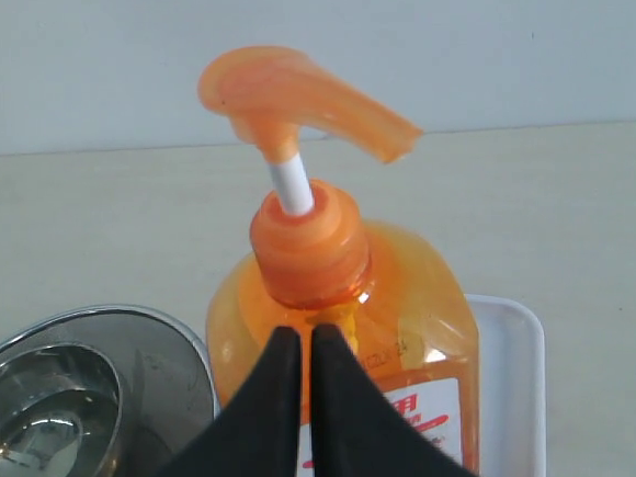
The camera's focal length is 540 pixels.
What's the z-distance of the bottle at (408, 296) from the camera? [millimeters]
178 mm

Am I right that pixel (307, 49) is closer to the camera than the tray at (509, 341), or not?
No

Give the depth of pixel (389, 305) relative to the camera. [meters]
0.174 m

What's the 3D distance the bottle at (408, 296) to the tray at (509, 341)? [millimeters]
256 mm

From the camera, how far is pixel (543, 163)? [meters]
0.549 m

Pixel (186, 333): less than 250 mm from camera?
No

